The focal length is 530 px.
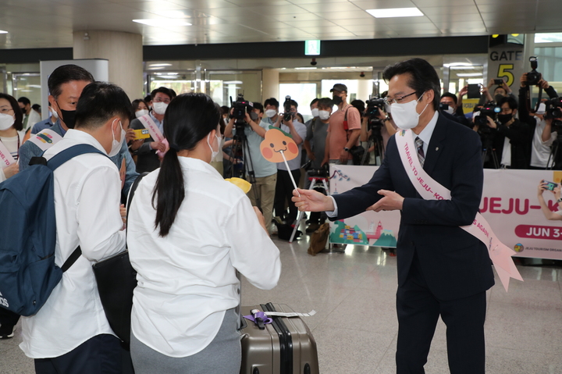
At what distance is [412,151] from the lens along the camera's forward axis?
2127 millimetres

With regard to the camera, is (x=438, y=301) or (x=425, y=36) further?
(x=425, y=36)

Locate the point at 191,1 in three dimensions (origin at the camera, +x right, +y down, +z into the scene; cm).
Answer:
(-128, -266, 750)

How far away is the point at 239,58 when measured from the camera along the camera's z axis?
44.2ft

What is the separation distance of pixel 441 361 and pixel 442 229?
4.85ft

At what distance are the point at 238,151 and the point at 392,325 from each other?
12.5 ft

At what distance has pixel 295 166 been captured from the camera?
7.36m

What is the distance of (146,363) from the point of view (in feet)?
5.14

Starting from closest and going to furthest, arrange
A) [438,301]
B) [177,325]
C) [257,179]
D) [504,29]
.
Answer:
[177,325]
[438,301]
[257,179]
[504,29]

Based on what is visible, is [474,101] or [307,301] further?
[474,101]

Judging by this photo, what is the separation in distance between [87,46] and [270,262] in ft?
31.4

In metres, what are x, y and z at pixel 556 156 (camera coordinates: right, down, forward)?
(3.08, -0.34, 5.86)

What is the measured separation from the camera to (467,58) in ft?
38.8

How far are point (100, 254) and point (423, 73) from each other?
1.40 meters

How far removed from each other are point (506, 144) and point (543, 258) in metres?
1.42

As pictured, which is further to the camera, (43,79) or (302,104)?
(302,104)

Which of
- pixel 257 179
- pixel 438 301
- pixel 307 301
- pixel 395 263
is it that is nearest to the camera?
pixel 438 301

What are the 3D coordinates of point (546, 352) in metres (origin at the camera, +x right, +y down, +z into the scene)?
(1.70, 1.06, 3.35)

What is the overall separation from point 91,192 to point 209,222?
465 millimetres

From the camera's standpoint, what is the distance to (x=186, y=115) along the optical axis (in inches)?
61.0

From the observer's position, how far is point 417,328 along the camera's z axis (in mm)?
2158

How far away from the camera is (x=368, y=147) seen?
661 centimetres

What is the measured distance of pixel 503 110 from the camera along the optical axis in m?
6.32
